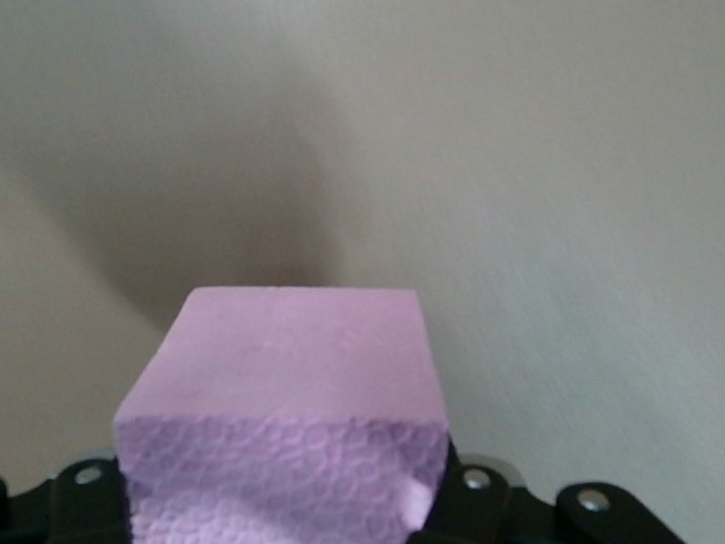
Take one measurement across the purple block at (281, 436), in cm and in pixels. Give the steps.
Real size ≈ 6.0 cm
Opposite edges: (117, 436), (447, 436)
Size in the image = 447 - 117 = 330 px
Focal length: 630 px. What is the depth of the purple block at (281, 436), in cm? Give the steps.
Distance = focal length · real size / size in the image = 630 · 6.0 / 330 = 11.5 cm
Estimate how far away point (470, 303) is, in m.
0.228
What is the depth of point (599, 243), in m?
0.224
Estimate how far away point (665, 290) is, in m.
0.228
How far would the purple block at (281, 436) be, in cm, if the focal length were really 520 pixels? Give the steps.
Distance = focal length · real size / size in the image = 520 · 6.0 / 330 = 9.5 cm
